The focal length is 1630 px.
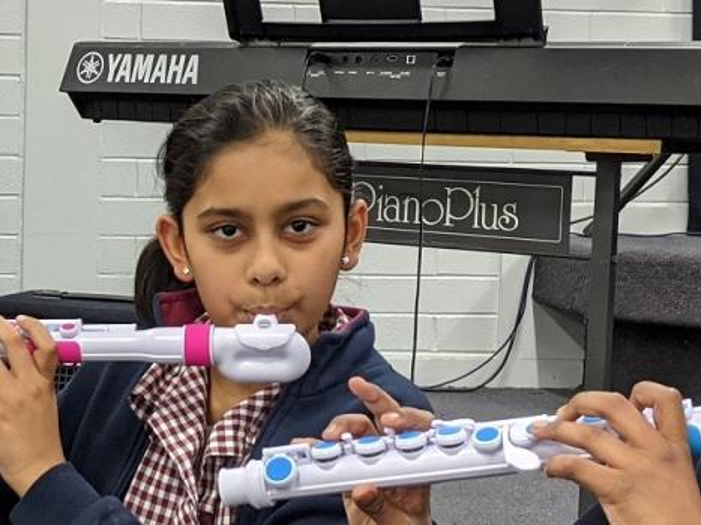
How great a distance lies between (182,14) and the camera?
453 cm

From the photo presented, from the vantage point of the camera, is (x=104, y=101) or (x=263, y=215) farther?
(x=104, y=101)

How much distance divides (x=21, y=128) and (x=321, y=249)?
3.09 meters

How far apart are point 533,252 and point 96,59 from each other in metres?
0.76

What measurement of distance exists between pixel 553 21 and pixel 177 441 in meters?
3.50

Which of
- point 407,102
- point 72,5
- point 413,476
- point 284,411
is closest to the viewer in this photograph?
point 413,476

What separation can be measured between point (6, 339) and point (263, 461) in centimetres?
26

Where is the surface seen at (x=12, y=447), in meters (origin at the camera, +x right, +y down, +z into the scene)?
(-0.28, 0.15, 1.31)

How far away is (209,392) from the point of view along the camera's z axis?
1541 mm

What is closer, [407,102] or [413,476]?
[413,476]

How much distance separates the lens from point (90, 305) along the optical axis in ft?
8.99

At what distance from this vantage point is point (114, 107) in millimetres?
2623

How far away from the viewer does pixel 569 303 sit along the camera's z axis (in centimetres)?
474

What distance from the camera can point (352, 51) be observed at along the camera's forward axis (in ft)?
7.93

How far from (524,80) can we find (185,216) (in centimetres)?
86

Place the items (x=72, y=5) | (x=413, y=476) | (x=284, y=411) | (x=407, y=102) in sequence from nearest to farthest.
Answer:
(x=413, y=476), (x=284, y=411), (x=407, y=102), (x=72, y=5)

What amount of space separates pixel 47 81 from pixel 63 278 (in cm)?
56

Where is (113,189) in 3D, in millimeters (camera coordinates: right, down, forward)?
(-669, -206, 4557)

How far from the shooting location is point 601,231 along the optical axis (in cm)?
255

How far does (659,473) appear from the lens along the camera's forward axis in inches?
42.0

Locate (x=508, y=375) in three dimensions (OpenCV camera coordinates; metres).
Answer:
(0.47, 0.34, 5.00)

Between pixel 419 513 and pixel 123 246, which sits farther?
pixel 123 246

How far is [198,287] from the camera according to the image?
1521mm
